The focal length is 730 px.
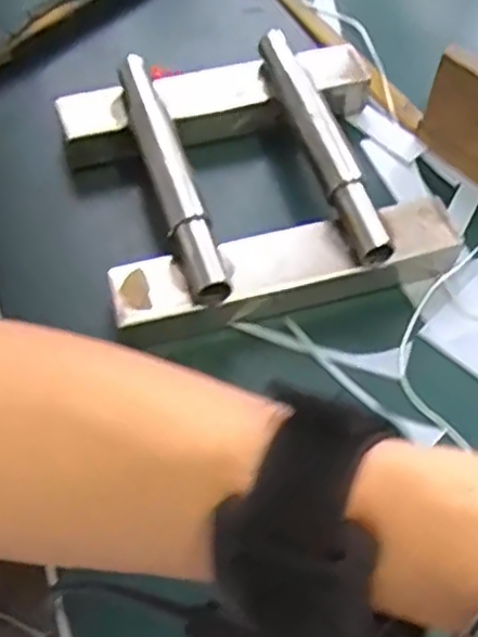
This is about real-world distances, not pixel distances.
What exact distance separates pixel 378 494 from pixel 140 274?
0.268m

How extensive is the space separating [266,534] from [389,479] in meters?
0.028

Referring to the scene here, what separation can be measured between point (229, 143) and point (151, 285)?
0.464ft

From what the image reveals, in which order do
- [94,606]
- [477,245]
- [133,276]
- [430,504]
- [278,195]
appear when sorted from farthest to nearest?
[278,195] → [477,245] → [133,276] → [94,606] → [430,504]

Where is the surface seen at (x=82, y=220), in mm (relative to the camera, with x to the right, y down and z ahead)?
(-100, -62, 477)

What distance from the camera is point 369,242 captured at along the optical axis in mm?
390

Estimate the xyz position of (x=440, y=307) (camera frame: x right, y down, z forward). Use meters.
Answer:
(0.115, -0.006, 0.419)

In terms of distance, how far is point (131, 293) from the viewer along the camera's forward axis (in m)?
0.386

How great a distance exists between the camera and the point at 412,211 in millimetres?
419

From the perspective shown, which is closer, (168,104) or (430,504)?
(430,504)

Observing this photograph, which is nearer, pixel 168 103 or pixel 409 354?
pixel 409 354

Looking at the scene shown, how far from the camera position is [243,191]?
20.18 inches

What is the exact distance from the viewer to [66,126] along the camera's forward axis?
1.477ft

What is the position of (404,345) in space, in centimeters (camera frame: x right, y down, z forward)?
(9.1, 1.5, 40.4)

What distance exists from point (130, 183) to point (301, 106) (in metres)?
0.121

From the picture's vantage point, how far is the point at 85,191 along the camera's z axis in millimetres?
470

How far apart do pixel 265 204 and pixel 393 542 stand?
1.335ft

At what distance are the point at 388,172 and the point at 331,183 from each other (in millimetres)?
80

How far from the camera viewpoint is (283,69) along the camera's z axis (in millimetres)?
456

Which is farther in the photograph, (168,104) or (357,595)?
(168,104)

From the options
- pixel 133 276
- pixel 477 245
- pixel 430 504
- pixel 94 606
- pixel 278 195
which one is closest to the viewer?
pixel 430 504

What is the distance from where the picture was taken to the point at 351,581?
14.3 cm

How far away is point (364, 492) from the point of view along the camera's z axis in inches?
5.65
